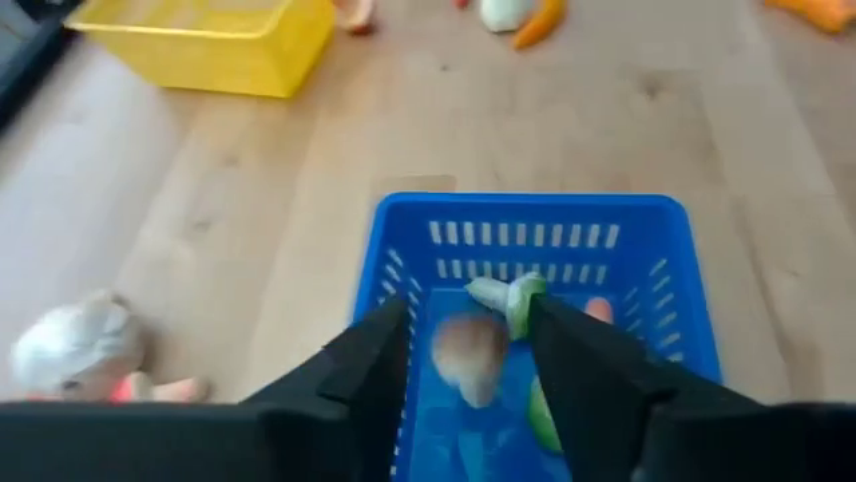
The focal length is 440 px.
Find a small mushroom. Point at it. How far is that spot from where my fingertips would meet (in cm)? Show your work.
Where the fingertips would meet: pixel (471, 321), depth ≈ 11.0 cm
Small mushroom: pixel (471, 336), depth ≈ 14.6 cm
Ahead = object depth − fingertip depth = 14.6 − 11.0 = 3.6 cm
Right of the fingertips ≈ 0.3 cm
Down from the fingertips ≈ 1.2 cm
Straight-line distance = √(ahead² + right² + down²) = √(3.6² + 0.3² + 1.2²) = 3.8 cm
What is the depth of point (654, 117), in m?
0.25
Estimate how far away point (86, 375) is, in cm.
18.3
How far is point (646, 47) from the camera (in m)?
0.28
